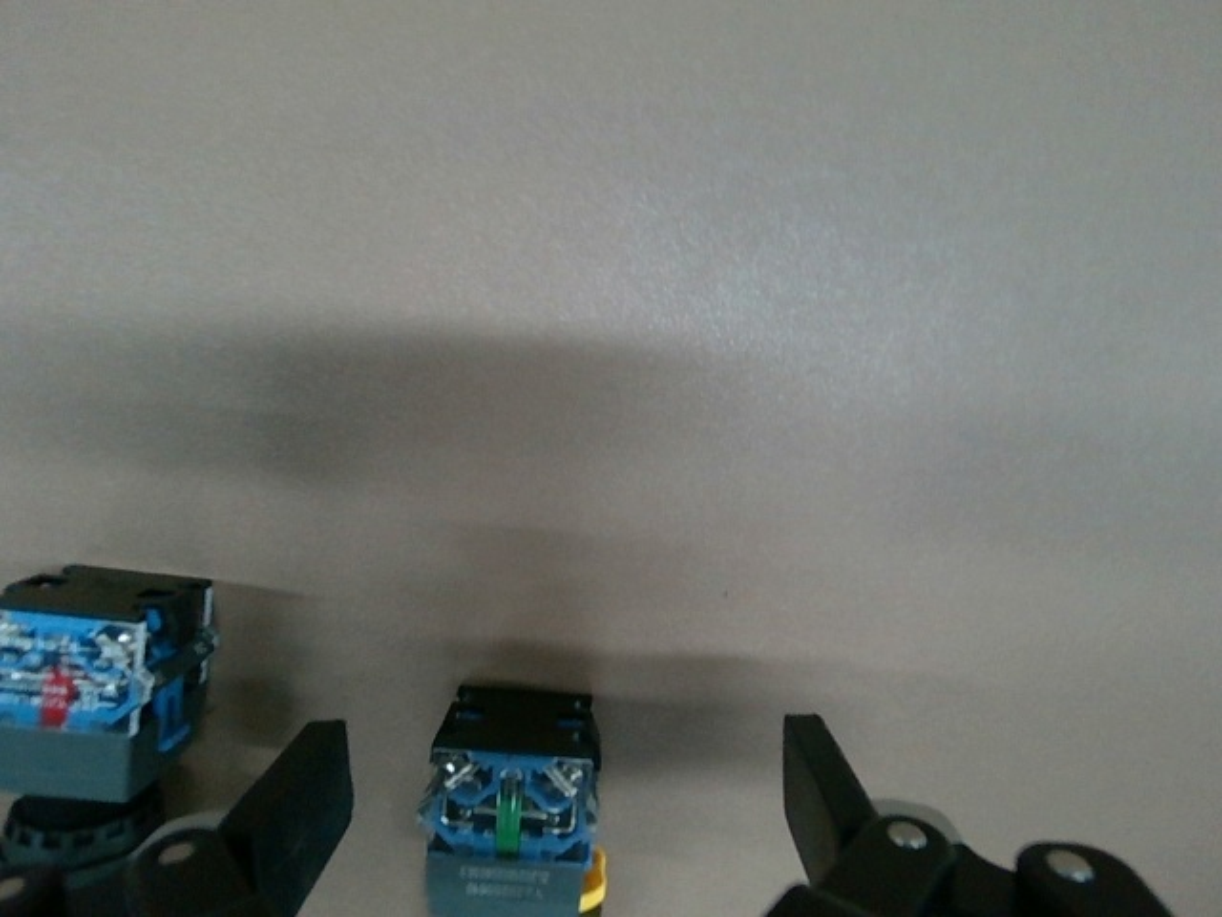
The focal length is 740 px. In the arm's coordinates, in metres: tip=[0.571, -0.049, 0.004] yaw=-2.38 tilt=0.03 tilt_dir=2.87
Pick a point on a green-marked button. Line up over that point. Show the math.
Green-marked button: pixel (506, 810)
Going straight down, the gripper lands at: (566, 730)
Gap right in the image ≈ -0.012 m
Gap up in the image ≈ -0.011 m
Image right, in the arm's axes = (cos(yaw), sin(yaw)) = (cos(-2.38), sin(-2.38)) = (-0.724, -0.690)
Image up, in the arm's axes = (-sin(yaw), cos(yaw)) = (0.690, -0.724)
Move = gap right × image right + gap up × image up = -0.012 × (-0.724, -0.690) + (-0.011) × (0.690, -0.724) = (0.001, 0.016) m
New position = tip + move = (0.571, -0.049) + (0.001, 0.016) = (0.572, -0.033) m
Distance to move = √(0.001² + 0.016²) = 0.016 m
Already lined up (within 0.02 m)? 0.016 < 0.02, so yes
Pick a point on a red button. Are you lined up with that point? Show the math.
Red button: pixel (84, 679)
Going straight down, the gripper lands at: (566, 730)
Gap right in the image ≈ -0.095 m
Gap up in the image ≈ 0.020 m
Image right, in the arm's axes = (cos(yaw), sin(yaw)) = (cos(-2.38), sin(-2.38)) = (-0.724, -0.690)
Image up, in the arm's axes = (-sin(yaw), cos(yaw)) = (0.690, -0.724)
Move = gap right × image right + gap up × image up = -0.095 × (-0.724, -0.690) + 0.020 × (0.690, -0.724) = (0.083, 0.051) m
New position = tip + move = (0.571, -0.049) + (0.083, 0.051) = (0.654, 0.002) m
Distance to move = √(0.083² + 0.051²) = 0.097 m
Lined up (within 0.02 m)? 0.097 ≥ 0.02, so no
